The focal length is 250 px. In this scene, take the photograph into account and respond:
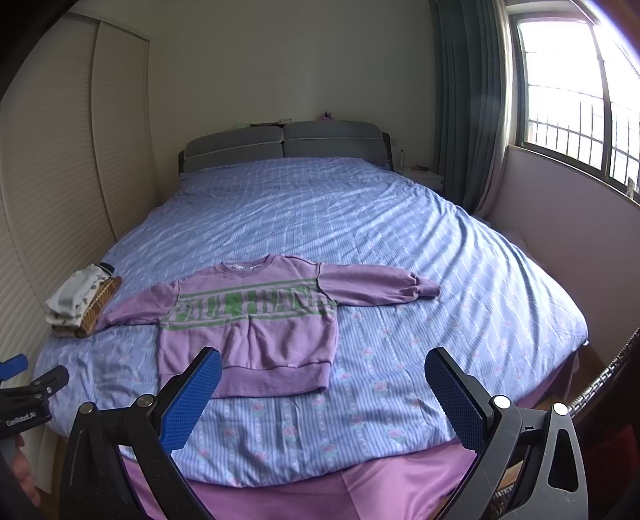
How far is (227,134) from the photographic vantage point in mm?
1760

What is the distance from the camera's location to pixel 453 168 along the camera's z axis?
187.3 centimetres

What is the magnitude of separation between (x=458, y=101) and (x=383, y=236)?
1842 mm

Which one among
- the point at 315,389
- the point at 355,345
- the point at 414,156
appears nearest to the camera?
the point at 315,389

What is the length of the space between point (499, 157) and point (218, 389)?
1.990m

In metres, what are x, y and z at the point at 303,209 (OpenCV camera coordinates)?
(-0.083, -0.268, 0.974)

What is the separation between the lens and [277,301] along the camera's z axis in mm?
536

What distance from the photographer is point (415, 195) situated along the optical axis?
4.015ft

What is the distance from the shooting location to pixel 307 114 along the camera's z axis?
1.930 metres

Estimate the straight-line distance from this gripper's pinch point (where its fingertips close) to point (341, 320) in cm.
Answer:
37.3

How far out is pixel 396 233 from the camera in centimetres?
78.7

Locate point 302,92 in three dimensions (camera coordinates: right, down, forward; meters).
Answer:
(-0.200, -1.687, 1.809)

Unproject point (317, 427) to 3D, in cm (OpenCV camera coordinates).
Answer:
(-0.9, 22.9, 32.0)

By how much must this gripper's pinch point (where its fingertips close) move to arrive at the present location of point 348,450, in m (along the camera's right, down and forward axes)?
(0.034, 0.213, 0.156)

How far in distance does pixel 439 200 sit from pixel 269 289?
1.027m

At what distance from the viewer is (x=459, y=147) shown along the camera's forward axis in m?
1.726

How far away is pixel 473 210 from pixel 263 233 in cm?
178.9

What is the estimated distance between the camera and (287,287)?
0.566 metres

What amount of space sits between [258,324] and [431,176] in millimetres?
2334

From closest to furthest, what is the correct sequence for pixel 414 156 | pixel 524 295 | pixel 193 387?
pixel 193 387 → pixel 524 295 → pixel 414 156

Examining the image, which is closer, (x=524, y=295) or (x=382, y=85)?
(x=524, y=295)

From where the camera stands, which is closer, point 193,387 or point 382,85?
point 193,387

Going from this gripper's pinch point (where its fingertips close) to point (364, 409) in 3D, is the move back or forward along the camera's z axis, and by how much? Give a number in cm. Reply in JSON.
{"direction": "forward", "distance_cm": 20.7}

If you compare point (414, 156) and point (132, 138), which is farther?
point (414, 156)

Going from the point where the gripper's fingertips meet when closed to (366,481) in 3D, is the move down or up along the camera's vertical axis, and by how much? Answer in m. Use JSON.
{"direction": "down", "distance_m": 0.243}

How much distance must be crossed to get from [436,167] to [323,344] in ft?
8.171

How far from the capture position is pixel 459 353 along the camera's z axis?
1.346 ft
